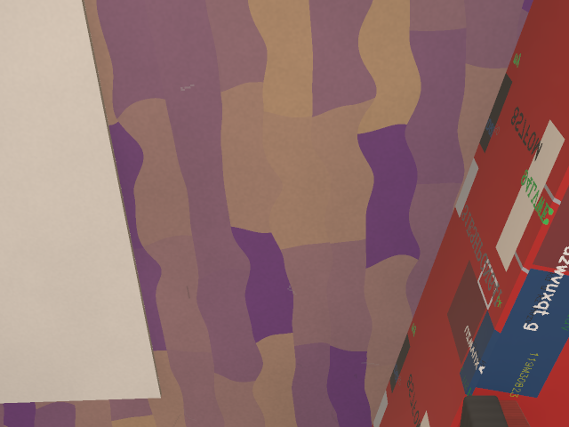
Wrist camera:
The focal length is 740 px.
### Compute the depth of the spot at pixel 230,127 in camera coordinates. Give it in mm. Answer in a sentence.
Its depth is about 143 mm.

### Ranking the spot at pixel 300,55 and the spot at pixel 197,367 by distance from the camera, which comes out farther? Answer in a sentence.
The spot at pixel 197,367 is the farther one.

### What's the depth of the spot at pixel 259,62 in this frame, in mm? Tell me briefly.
136 mm.

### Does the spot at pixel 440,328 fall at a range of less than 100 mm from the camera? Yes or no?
no

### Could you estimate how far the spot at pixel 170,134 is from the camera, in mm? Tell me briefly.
Depth: 144 mm.

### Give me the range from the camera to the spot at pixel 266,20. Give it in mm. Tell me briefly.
Roughly 132 mm from the viewpoint.

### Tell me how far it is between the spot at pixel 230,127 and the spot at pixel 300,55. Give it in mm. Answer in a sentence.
The distance is about 20 mm.

